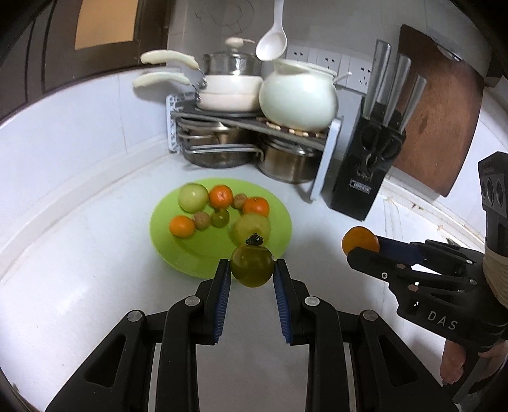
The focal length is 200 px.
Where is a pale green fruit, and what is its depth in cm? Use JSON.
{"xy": [193, 198], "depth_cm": 29.6}
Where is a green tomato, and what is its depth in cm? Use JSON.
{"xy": [252, 268], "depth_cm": 11.1}
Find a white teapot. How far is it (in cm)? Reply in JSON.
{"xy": [298, 101], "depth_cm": 27.9}
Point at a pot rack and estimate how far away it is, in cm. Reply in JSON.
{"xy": [251, 127], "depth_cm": 34.3}
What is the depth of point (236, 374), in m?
0.152
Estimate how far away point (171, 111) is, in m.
0.409
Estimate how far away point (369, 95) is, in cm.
21.4
